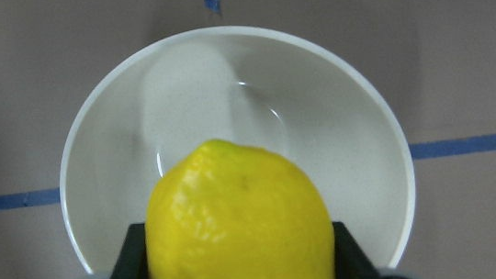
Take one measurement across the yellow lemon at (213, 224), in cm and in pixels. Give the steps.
True size ≈ 6.1 cm
Edges: (145, 224), (332, 224)
Apparent size = 332 - 145 = 187 px
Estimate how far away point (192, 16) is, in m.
0.240
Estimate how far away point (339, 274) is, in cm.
13.3
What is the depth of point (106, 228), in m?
0.212
